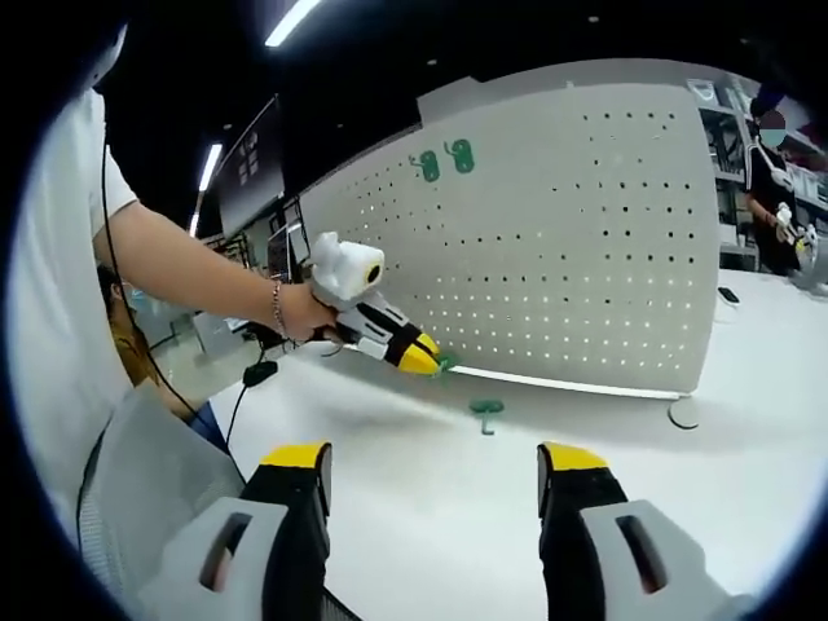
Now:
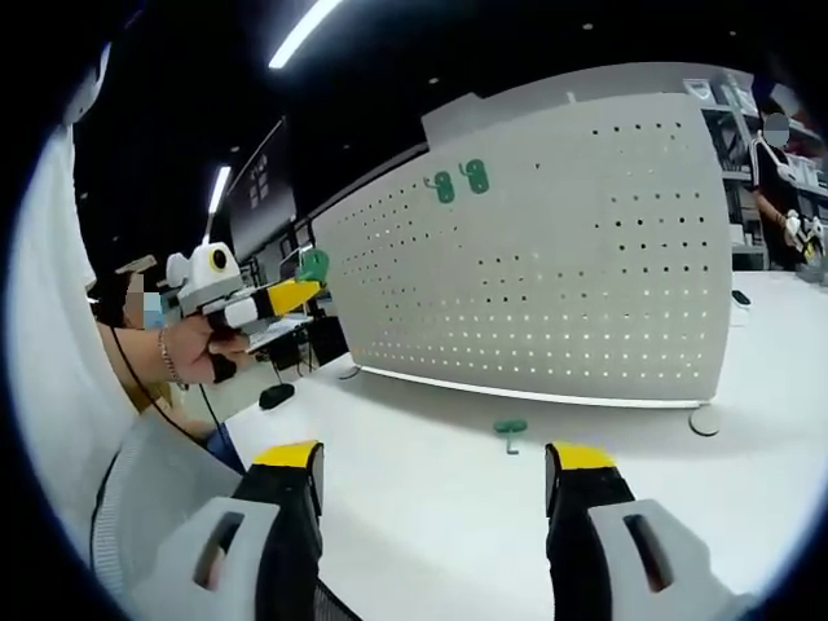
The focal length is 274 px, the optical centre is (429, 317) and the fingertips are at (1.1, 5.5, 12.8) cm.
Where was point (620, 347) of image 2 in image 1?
[600, 333]
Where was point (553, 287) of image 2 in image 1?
[534, 269]
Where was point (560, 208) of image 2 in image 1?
[545, 191]
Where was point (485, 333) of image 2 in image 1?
[465, 312]
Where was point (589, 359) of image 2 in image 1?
[568, 343]
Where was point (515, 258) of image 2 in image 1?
[497, 238]
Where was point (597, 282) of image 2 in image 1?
[578, 267]
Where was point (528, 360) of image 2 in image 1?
[507, 341]
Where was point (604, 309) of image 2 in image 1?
[586, 294]
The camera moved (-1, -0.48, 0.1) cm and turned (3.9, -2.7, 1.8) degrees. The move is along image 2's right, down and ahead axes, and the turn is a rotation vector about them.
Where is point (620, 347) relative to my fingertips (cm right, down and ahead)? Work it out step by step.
Match in image 1: (600, 333)
Lens distortion: too large to triangulate
Depth ~ 26.9 cm
Right of the camera ~ 22.8 cm
Down from the camera ~ 3.5 cm
From the fingertips = (right, down, depth) - fingertips = (22.8, 3.5, 26.9) - (1.1, 5.5, 12.8) = (21.7, -2.0, 14.1) cm
Between the fingers? no
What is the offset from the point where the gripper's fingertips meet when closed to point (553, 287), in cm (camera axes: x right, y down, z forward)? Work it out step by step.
Match in image 1: (534, 269)
Lens distortion: small
Corrected for the turn = (534, 269) rotated by (-3.9, 2.7, -1.8) degrees = (547, 284)
Parallax in x = 547 - 553 = -6 px, too small to triangulate
Depth ~ 30.2 cm
Right of the camera ~ 14.7 cm
Down from the camera ~ -3.6 cm
From the fingertips = (right, down, depth) - fingertips = (14.7, -3.6, 30.2) - (1.1, 5.5, 12.8) = (13.6, -9.1, 17.4) cm
Between the fingers? no
